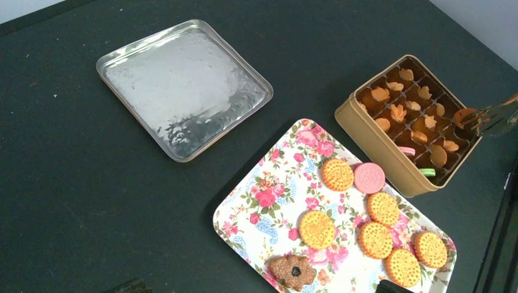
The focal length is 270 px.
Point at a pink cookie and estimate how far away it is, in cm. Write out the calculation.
Position in the image: (369, 174)
Edge pixels: (353, 178), (385, 178)
Size in the image = 385 - 353 = 32 px
True size: about 4.5 cm
Depth = focal length * true size / size in the image = 270 * 4.5 / 32 = 38.0 cm
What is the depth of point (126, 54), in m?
0.373
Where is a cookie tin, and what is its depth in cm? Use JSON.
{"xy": [180, 79], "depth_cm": 38.2}
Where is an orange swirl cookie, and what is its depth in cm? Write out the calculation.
Position in the image: (337, 171)
Edge pixels: (337, 159), (337, 190)
Size in the image = 190 - 159 = 31 px
True size: about 4.6 cm
Depth = focal length * true size / size in the image = 270 * 4.6 / 31 = 40.1 cm
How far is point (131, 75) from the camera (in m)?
0.364
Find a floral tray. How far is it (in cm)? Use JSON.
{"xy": [281, 190], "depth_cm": 35.5}
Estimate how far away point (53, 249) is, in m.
0.269
